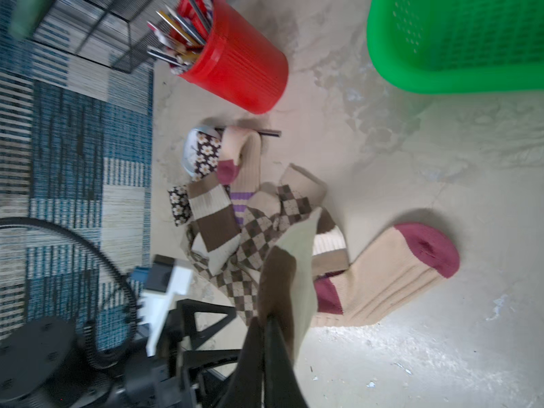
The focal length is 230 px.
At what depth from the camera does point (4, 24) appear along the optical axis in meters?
0.459

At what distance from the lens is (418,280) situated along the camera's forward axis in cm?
27.2

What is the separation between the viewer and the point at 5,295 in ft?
1.551

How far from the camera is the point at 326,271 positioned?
1.096ft

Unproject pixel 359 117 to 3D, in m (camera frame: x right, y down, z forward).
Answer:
(0.117, -0.109, 0.313)

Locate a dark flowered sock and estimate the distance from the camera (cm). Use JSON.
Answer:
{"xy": [205, 151], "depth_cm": 43.1}

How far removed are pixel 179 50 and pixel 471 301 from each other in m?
0.417

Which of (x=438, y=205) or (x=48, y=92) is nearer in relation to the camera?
(x=438, y=205)

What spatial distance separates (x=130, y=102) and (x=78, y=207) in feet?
1.026

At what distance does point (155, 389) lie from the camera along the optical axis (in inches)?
9.27

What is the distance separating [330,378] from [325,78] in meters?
0.405

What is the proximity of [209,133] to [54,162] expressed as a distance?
405mm

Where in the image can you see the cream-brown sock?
(295,260)

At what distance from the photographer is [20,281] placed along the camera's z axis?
19.28 inches

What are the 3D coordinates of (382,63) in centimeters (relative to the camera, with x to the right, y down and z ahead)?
(9.8, -11.7, 20.7)

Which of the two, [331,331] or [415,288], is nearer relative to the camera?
[415,288]

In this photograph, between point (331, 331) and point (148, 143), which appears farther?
point (148, 143)

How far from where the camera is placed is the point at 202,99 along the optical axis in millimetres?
516

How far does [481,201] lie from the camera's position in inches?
9.52
